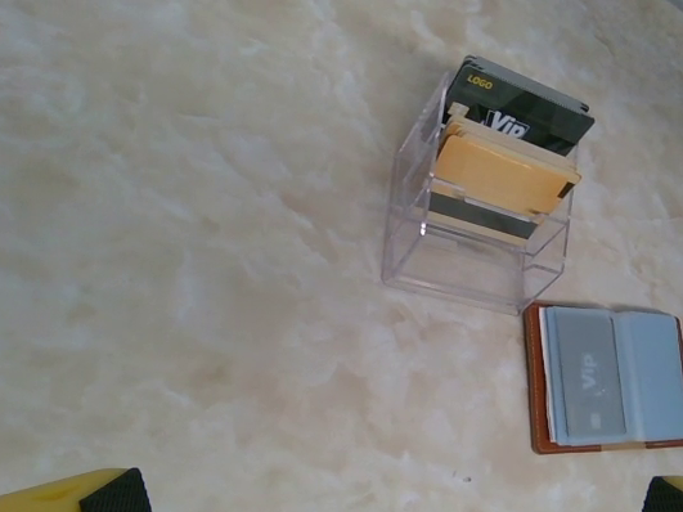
<question>On which side should I place a label so it stays clear of the black card at (529, 108), left or right? Return JSON.</question>
<answer>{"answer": "left"}</answer>
<question>If the two vertical halves of the frame changed places, would the orange card at (503, 174) be found to the right of the centre line? Return JSON.</question>
<answer>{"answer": "no"}</answer>
